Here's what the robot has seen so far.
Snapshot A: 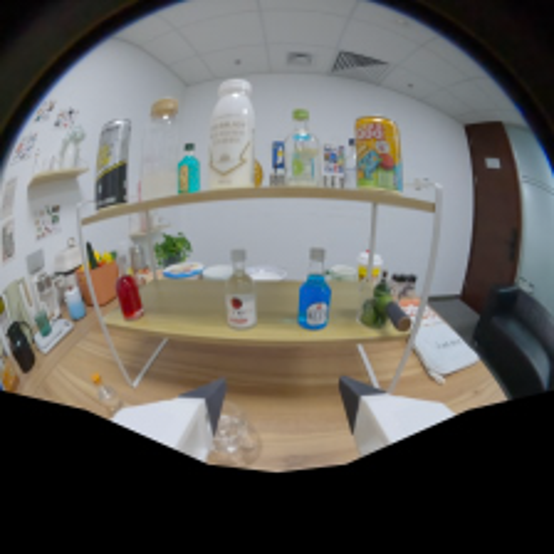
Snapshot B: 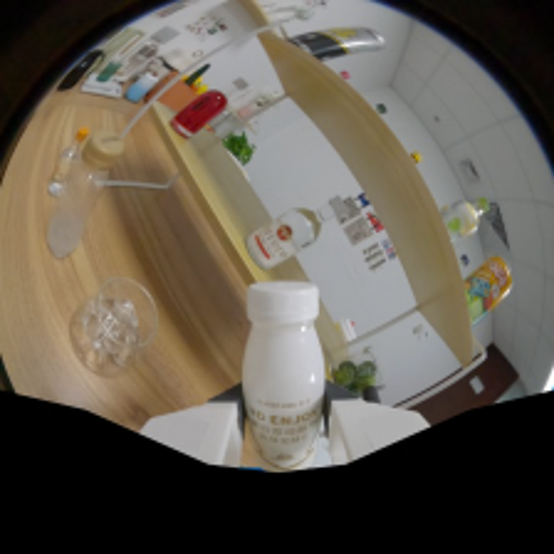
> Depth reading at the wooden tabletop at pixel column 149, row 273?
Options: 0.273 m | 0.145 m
0.273 m
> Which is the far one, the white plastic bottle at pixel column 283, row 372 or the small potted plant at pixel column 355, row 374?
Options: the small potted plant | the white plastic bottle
the small potted plant
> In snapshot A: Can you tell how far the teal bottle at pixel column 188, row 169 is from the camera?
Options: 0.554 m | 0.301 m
0.301 m
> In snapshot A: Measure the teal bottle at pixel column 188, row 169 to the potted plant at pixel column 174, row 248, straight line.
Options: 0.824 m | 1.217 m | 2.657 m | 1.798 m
1.217 m
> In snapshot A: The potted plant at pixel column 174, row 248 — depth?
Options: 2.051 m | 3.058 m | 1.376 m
1.376 m
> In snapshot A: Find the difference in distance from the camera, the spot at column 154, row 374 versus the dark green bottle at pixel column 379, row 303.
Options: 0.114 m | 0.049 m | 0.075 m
0.114 m
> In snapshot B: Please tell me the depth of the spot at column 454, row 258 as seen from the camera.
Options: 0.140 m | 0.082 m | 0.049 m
0.140 m
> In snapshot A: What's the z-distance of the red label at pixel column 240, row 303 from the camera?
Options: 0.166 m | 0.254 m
0.254 m
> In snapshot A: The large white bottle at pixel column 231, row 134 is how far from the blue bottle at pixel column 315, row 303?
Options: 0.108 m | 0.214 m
0.214 m
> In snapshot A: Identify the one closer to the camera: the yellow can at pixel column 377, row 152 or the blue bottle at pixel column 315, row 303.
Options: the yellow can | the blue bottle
the yellow can
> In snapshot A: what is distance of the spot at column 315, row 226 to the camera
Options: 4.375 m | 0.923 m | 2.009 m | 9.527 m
2.009 m
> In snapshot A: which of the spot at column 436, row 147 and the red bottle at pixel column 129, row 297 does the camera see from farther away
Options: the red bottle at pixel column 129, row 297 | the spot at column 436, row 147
the spot at column 436, row 147
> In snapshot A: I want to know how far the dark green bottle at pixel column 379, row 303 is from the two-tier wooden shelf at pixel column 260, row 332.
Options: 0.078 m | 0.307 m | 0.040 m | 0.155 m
0.155 m
